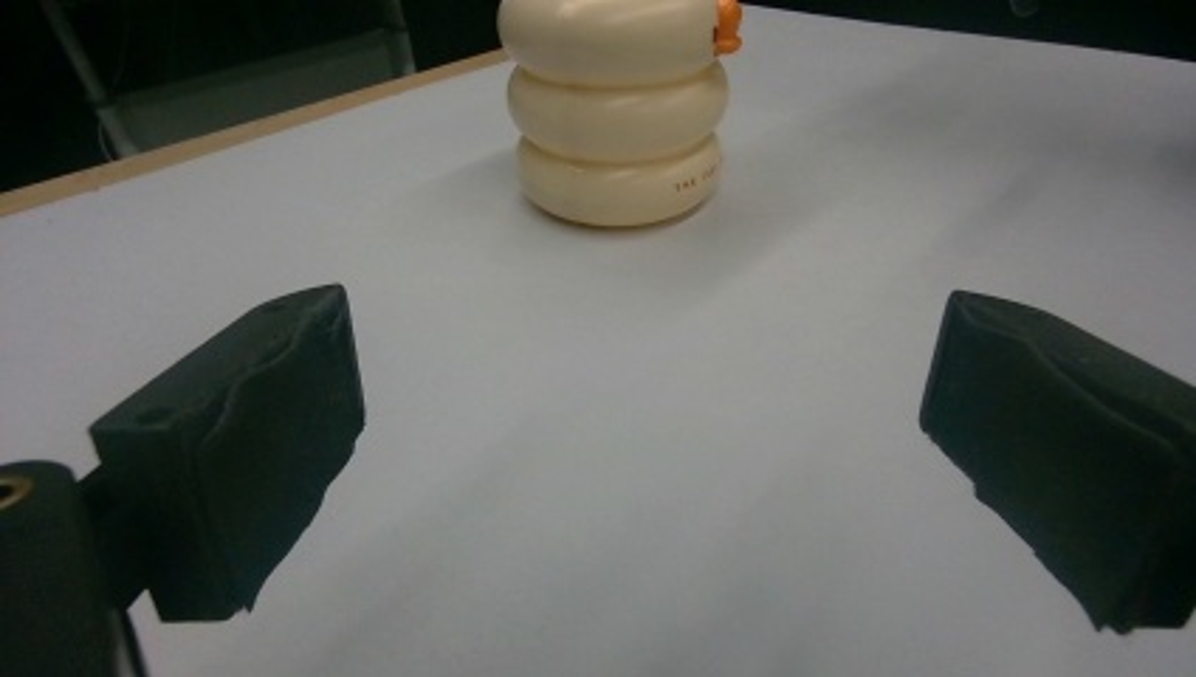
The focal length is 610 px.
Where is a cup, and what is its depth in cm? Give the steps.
Location: (616, 119)
Edges: (511, 114), (723, 114)
Span in pixels = 723 - 511 = 212 px
Actual span ≈ 9.4 cm
Distance = focal length × actual span / span in pixels = 610 × 9.4 / 212 = 27.0 cm
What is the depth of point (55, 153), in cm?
148.0
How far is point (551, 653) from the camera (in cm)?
14.2
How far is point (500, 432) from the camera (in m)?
0.196
